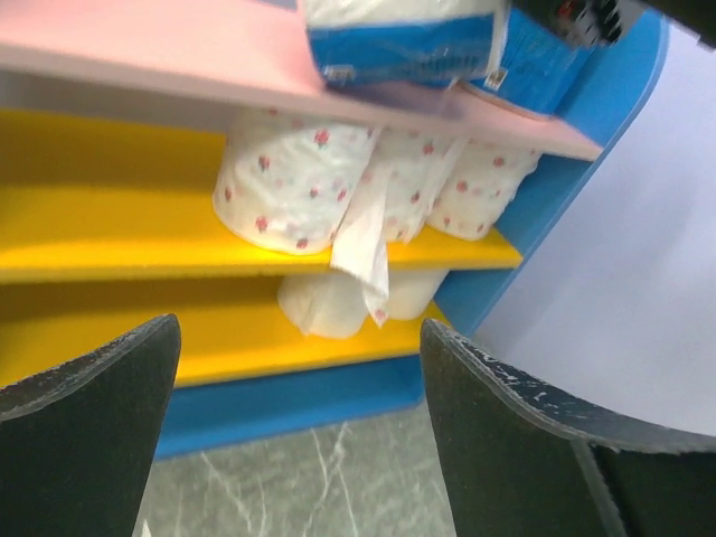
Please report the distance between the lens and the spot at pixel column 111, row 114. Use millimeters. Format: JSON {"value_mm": 452}
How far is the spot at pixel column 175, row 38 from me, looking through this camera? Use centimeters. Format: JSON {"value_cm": 27.4}
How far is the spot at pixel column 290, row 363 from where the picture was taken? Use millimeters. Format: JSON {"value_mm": 470}
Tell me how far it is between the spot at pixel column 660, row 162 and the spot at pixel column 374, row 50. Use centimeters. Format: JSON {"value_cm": 54.4}
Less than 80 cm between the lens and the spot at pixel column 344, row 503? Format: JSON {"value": true}
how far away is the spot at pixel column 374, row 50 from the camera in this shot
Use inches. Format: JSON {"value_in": 10.2}
